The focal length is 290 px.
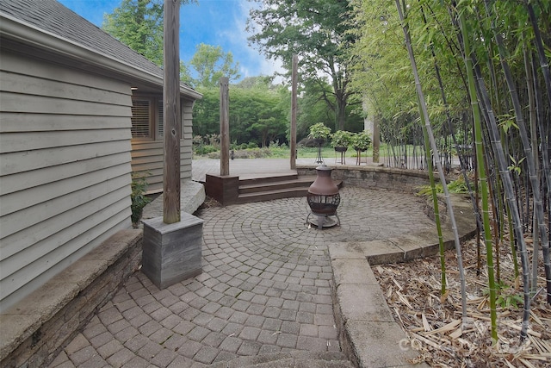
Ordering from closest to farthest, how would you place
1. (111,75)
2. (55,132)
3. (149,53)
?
(55,132)
(111,75)
(149,53)

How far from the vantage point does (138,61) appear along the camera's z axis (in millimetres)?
4109

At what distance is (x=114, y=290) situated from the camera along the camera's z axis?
229cm

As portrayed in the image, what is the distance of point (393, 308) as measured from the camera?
1696 millimetres

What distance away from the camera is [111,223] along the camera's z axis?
284 centimetres

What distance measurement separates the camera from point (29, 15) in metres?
2.03

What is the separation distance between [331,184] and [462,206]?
1.67 m

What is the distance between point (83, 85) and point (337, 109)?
43.7ft

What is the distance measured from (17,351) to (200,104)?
14384 mm

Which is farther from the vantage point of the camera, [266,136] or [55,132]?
[266,136]

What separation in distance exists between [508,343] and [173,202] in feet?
7.86

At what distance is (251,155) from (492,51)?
33.7ft

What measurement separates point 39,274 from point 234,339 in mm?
1340

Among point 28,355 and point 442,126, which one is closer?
point 28,355

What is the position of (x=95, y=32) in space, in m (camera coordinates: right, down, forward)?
(-2.16, -1.82, 3.43)

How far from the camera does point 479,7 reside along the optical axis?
56.9 inches

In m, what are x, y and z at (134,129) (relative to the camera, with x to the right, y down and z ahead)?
(-2.52, -0.97, 5.12)

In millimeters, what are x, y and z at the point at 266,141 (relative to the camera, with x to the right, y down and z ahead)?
(-527, -2459, 16688)

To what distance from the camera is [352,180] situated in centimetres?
707

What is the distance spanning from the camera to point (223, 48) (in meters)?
21.4

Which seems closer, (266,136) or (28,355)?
(28,355)

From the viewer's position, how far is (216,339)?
181cm

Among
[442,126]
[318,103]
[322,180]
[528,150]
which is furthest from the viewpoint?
[318,103]
